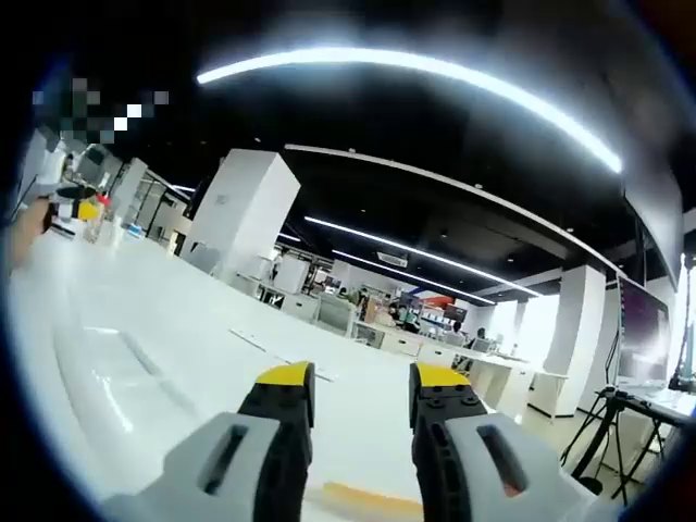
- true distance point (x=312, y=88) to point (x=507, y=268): 4.57 metres
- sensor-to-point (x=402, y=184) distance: 2.96 metres
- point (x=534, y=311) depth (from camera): 4.10 metres
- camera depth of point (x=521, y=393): 1.91 metres
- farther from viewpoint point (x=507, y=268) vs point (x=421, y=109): Point (x=507, y=268)
